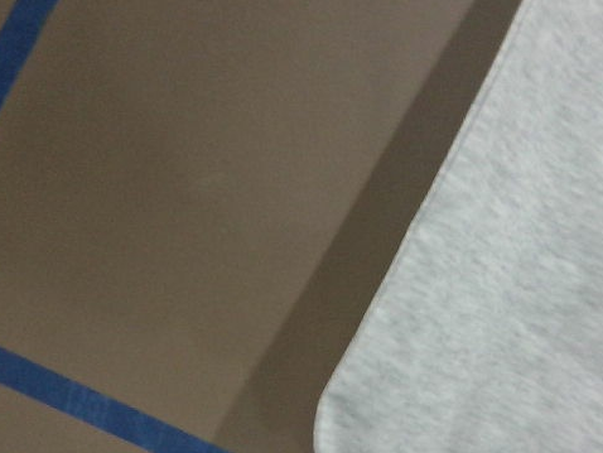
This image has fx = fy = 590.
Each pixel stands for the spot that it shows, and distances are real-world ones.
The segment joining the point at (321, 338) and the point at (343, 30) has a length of 92 millimetres.
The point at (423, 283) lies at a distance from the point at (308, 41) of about 80 millimetres.
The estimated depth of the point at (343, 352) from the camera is 179 millimetres.
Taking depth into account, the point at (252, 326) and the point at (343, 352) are 29 millimetres apart.
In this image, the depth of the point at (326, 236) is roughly 177 millimetres.
